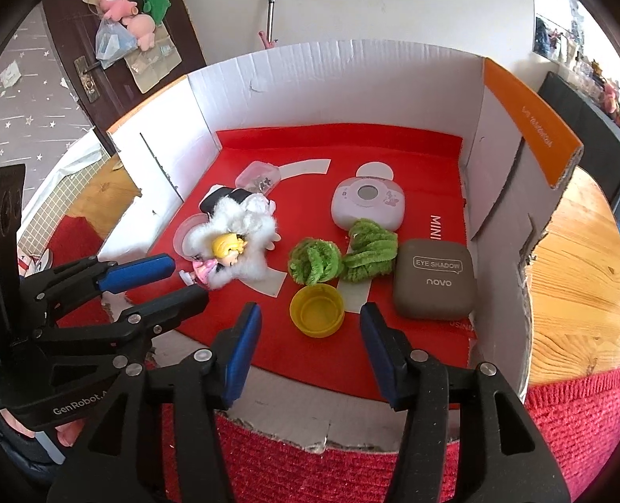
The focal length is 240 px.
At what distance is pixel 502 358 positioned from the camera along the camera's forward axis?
0.251ft

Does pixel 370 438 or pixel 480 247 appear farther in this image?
pixel 480 247

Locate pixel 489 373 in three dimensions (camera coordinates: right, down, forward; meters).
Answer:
(0.061, 0.042, 0.059)

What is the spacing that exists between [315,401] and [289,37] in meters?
1.330

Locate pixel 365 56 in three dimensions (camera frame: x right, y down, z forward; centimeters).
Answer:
(4.3, -15.0, 14.0)

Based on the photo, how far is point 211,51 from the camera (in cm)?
100.5

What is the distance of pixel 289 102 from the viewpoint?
194 millimetres

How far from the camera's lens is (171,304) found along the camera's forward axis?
10.9 cm

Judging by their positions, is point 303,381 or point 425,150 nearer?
point 303,381

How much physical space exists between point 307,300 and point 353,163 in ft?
0.434

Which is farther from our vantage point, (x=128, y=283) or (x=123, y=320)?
(x=128, y=283)

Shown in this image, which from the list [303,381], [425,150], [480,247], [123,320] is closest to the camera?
[123,320]

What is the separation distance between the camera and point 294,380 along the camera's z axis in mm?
119

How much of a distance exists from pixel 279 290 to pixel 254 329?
0.170 ft

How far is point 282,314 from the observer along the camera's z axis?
144 millimetres

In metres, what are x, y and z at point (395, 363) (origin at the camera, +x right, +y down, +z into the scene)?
(0.028, 0.038, 0.072)

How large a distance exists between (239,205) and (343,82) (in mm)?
133

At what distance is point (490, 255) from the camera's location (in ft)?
0.391

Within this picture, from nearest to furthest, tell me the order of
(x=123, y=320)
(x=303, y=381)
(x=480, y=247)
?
(x=123, y=320) → (x=303, y=381) → (x=480, y=247)

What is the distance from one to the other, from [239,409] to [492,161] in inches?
7.84

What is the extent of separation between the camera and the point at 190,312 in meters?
0.122

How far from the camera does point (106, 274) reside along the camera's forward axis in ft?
0.388

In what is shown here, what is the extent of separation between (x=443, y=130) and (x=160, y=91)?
10.10 inches
